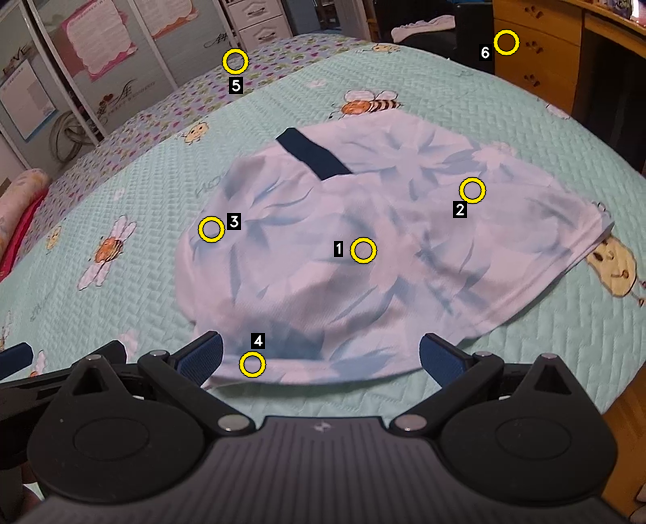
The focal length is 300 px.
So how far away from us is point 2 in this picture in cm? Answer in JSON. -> {"value_cm": 31.8}
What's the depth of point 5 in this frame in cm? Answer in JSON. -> {"value_cm": 113.6}
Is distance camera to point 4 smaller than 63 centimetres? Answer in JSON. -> {"value": true}
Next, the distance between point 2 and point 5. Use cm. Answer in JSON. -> {"value_cm": 133.4}
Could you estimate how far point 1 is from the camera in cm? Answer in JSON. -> {"value_cm": 30.6}
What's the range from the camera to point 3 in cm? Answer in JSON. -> {"value_cm": 31.9}
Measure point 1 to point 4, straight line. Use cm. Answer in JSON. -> {"value_cm": 15.8}
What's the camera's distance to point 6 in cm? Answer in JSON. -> {"value_cm": 79.9}
